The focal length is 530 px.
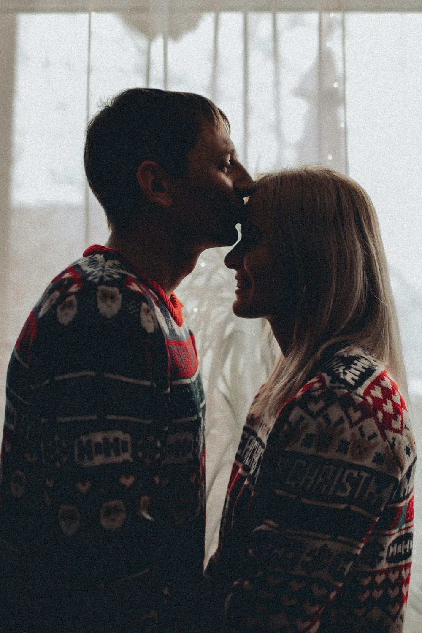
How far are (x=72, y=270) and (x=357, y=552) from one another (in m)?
0.58

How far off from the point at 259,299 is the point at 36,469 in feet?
1.69

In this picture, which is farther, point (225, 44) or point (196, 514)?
point (225, 44)

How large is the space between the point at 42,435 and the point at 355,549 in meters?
0.47

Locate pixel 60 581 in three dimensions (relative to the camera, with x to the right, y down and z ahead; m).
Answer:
(-0.21, 0.37, 0.74)

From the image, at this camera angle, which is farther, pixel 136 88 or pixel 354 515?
pixel 136 88

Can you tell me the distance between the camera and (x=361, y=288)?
930mm

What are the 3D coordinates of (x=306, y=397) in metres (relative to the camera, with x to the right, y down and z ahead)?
(0.14, 0.12, 0.78)

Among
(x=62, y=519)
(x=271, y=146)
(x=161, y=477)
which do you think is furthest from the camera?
(x=271, y=146)

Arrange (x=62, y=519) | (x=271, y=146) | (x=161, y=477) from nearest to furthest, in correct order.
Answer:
(x=62, y=519) → (x=161, y=477) → (x=271, y=146)

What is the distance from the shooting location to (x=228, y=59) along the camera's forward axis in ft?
6.00

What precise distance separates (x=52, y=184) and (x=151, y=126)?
101 centimetres

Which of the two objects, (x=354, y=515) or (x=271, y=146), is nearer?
(x=354, y=515)

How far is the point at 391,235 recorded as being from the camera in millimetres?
1839

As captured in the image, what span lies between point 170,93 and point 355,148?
1.02m

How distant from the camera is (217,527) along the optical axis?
1.69 m

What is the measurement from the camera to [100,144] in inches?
39.1

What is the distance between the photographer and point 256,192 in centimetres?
106

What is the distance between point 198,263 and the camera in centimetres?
180

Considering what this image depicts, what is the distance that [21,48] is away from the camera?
1.88 metres

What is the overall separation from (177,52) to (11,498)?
1566 mm

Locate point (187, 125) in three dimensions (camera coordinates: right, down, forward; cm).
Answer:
(-4, -36, 100)

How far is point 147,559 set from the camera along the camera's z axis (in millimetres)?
754
